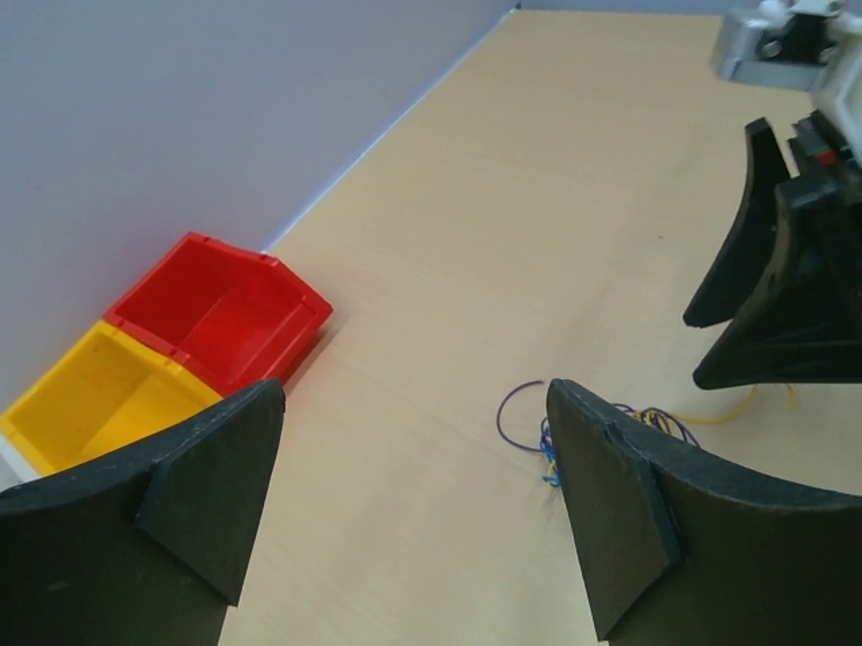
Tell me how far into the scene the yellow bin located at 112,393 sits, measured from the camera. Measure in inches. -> 20.2 inches.
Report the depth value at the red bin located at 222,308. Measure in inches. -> 22.4 inches.
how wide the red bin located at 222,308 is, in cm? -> 12.0 centimeters.
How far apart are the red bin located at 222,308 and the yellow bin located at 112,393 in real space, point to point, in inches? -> 5.3 inches.
